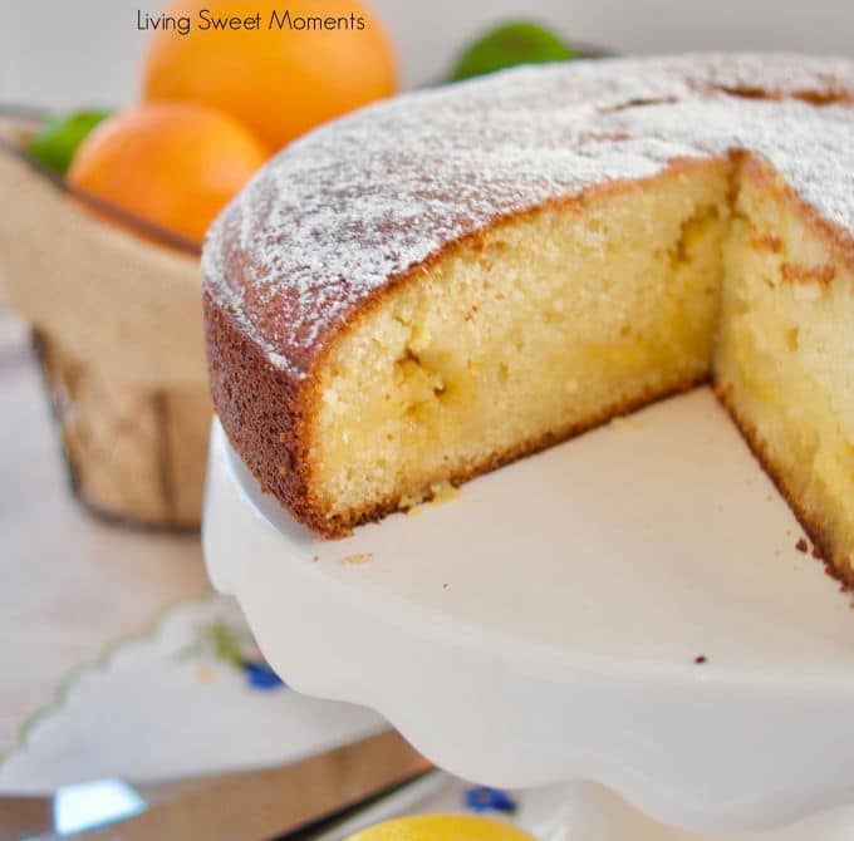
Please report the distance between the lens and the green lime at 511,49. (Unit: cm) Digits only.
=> 72.6
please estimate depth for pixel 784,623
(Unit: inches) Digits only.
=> 18.1
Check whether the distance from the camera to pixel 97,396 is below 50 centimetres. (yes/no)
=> No
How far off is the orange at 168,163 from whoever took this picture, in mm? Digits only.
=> 650
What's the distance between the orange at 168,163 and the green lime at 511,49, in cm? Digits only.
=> 16.9
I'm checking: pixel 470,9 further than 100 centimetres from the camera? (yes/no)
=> No
